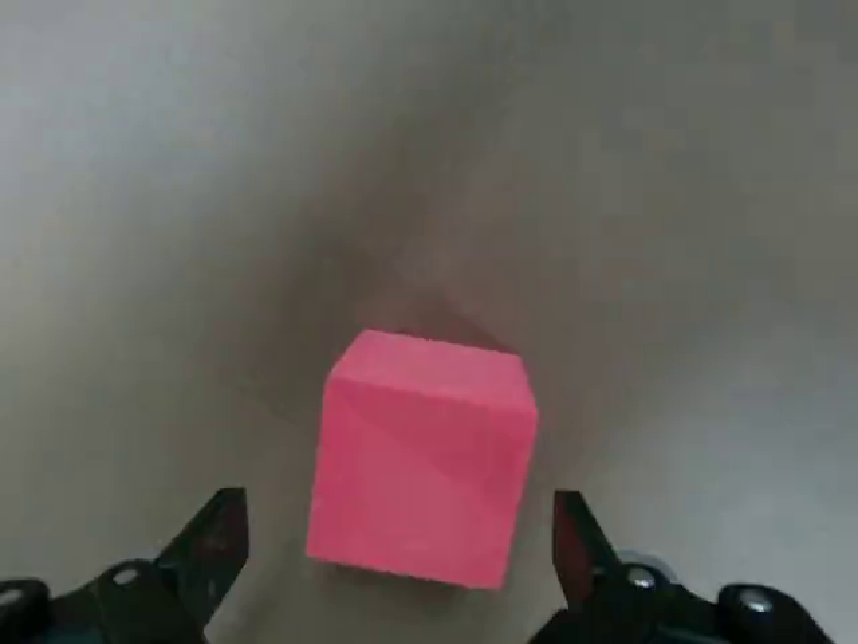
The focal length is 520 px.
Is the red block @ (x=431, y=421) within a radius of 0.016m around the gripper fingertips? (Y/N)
N
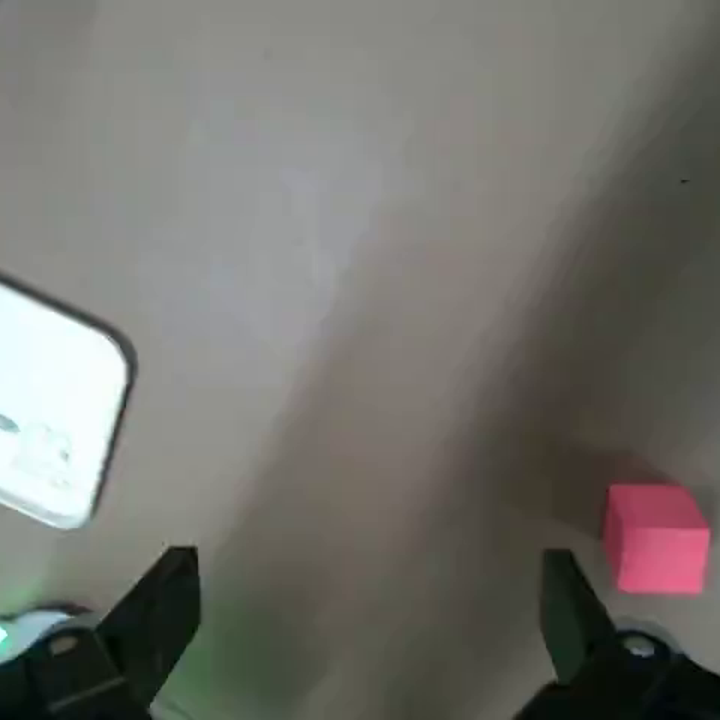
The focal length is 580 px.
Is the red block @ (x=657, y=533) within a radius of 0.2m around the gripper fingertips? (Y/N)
N
